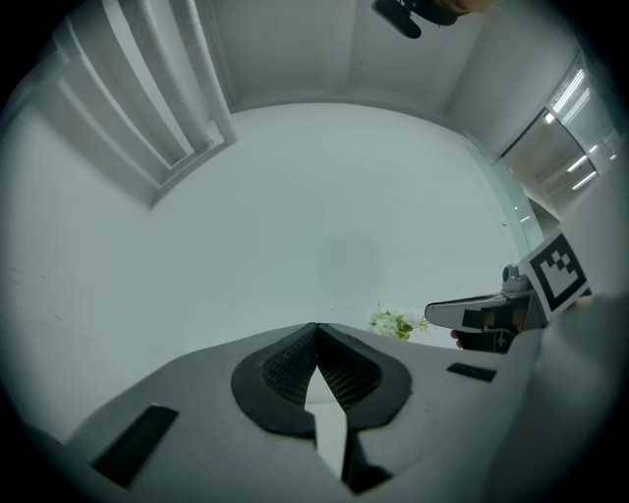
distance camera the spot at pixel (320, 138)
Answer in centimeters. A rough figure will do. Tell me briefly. From where the picture was taken, the spot at pixel (320, 138) is about 73 cm away.
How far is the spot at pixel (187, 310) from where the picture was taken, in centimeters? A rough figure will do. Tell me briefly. The depth of the spot at pixel (187, 310) is 44 cm.
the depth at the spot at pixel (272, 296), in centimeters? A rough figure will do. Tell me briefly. The distance between the lens and the spot at pixel (272, 296) is 47 cm.
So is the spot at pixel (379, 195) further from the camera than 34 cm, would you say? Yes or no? Yes.
